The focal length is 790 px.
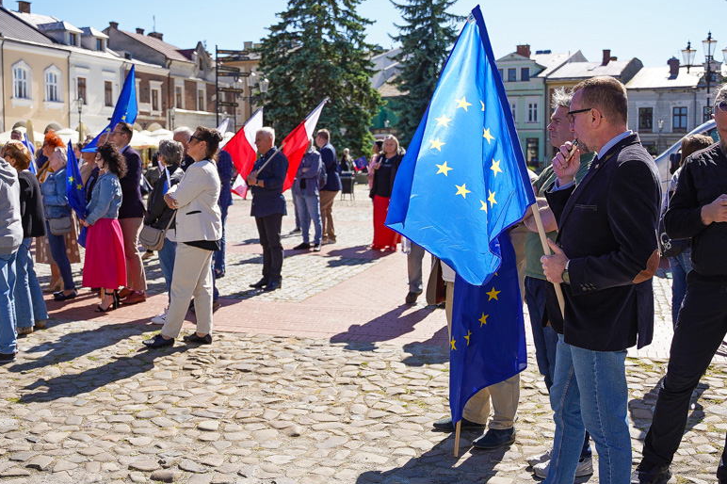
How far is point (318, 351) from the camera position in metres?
7.38

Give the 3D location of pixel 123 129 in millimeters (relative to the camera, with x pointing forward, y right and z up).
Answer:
(9223, -2776, 1303)

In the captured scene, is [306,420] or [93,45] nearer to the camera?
[306,420]

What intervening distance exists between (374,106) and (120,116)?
37446mm

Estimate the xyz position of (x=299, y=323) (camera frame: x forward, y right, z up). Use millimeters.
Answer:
(8617, -690, -884)

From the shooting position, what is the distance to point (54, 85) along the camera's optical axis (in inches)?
1914

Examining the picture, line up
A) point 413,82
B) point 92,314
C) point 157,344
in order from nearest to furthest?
point 157,344 < point 92,314 < point 413,82

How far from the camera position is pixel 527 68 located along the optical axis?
6978cm

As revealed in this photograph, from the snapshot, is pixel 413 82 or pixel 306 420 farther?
pixel 413 82

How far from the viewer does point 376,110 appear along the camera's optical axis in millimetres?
48749

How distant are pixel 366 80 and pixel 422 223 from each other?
146 ft

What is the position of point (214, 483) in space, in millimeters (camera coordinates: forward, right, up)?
(4346, -819, -1325)

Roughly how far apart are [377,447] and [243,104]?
69.9 meters

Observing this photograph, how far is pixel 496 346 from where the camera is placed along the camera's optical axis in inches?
184

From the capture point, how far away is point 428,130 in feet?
12.9

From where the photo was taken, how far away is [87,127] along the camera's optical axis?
5149 centimetres

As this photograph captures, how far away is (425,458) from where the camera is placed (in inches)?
186

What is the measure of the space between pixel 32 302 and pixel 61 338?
2.07 feet

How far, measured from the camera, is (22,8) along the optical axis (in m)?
53.3

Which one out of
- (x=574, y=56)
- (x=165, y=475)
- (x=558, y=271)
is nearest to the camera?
(x=558, y=271)

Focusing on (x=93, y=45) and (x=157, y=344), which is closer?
(x=157, y=344)

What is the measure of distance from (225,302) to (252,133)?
316 cm

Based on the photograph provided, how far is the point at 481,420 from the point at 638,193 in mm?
2465
